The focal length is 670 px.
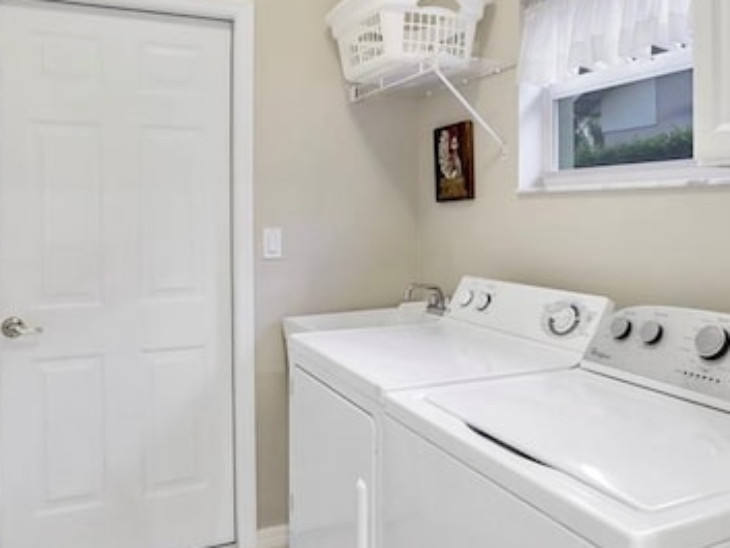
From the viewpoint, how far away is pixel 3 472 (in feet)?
7.71

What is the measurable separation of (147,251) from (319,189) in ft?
2.20

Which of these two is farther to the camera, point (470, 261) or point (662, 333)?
point (470, 261)

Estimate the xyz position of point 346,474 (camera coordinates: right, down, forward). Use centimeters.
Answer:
(-4, 46, 162)

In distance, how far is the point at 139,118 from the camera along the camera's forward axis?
239 centimetres

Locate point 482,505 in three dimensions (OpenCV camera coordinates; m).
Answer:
(0.19, 0.37, 1.10)

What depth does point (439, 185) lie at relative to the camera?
2619 millimetres

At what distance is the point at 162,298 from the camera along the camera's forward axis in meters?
2.48

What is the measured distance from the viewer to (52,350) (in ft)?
7.76

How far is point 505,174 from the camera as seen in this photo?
7.35 ft

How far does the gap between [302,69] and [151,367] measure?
124 centimetres

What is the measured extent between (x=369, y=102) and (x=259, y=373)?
115 centimetres

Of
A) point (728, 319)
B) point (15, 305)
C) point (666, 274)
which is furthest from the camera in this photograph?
point (15, 305)

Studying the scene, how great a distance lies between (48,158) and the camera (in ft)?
7.51

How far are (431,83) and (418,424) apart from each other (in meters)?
1.62

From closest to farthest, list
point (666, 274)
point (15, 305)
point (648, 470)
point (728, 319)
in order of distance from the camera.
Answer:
1. point (648, 470)
2. point (728, 319)
3. point (666, 274)
4. point (15, 305)

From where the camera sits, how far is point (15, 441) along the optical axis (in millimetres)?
2352

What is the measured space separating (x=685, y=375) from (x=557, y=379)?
0.27m

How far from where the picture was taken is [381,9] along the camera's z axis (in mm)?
2106

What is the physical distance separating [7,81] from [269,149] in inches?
34.8

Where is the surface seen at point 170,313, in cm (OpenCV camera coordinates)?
(-70, 14, 250)

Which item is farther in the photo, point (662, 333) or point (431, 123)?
point (431, 123)

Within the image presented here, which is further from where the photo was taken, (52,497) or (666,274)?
(52,497)
